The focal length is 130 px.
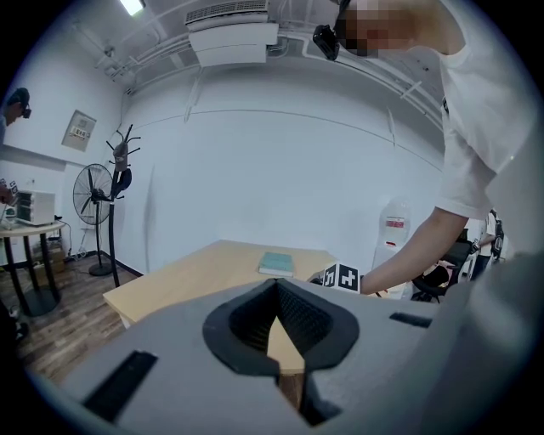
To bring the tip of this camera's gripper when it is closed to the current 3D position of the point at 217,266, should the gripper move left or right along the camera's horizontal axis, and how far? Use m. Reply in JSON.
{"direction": "left", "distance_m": 0.292}

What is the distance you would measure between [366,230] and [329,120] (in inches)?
51.02

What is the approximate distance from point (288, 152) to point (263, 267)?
3.511ft

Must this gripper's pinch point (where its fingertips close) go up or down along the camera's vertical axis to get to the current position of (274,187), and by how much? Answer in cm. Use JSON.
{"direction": "up", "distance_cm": 31.6}

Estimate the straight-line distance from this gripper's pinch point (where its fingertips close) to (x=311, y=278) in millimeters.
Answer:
341

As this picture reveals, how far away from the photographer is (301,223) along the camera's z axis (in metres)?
1.188

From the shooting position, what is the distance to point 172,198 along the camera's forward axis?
46.45 inches

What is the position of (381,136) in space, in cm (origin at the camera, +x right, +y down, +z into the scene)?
(137.8, -101.1, 119.8)

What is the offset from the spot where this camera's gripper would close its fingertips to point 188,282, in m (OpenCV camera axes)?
(-0.330, 0.202, 0.293)

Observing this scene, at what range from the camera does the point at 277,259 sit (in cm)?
71.9

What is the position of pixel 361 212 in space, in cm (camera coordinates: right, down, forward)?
(92.4, -2.6, 119.3)

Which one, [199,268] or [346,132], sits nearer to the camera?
[199,268]

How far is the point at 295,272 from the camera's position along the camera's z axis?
2.111 ft

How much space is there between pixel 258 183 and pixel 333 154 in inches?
32.67

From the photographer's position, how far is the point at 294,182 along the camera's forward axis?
1.186 meters

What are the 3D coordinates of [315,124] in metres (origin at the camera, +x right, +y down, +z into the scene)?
(0.460, -0.989, 1.189)

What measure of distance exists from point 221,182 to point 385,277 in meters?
1.314

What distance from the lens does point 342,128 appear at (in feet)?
3.913

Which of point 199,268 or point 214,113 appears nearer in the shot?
point 199,268

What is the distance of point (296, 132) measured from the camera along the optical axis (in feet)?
3.893

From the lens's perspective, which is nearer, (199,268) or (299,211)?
(199,268)

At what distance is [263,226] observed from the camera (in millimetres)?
1186

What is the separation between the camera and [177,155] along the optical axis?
1.178 m

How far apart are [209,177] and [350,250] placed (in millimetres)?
1620

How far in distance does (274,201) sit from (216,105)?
1373 millimetres
